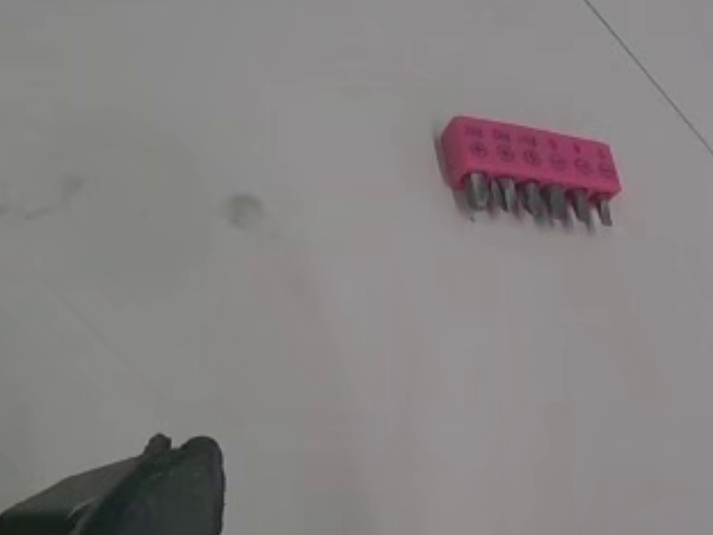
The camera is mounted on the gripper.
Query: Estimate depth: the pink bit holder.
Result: 21.5 cm
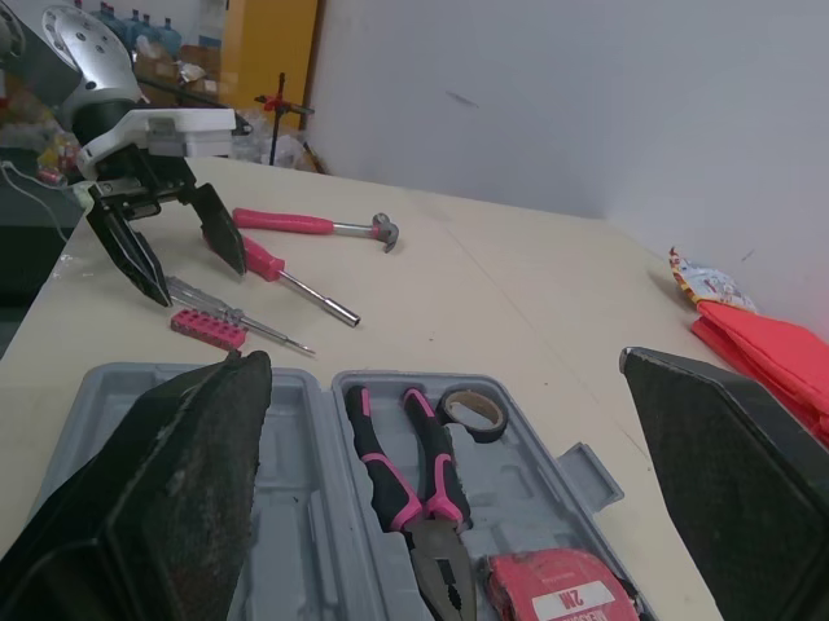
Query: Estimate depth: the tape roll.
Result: 32.6 cm
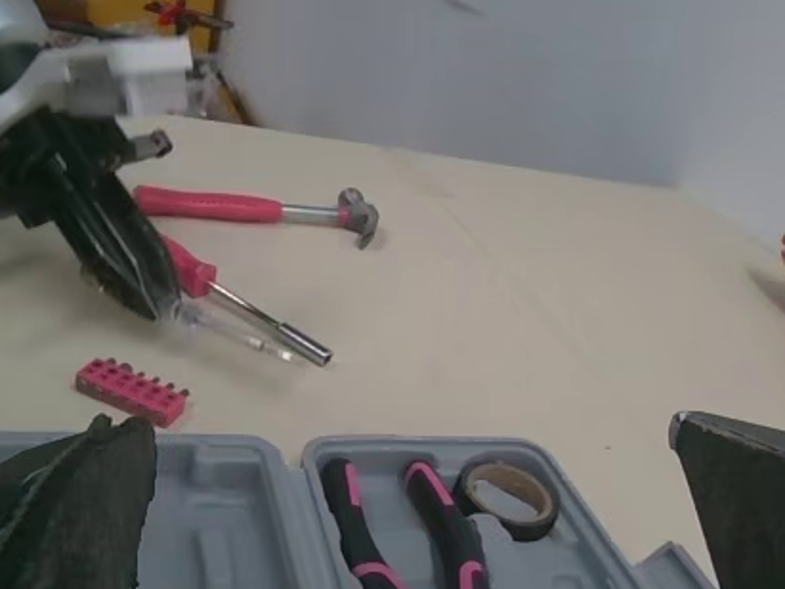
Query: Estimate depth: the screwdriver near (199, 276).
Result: 40.7 cm
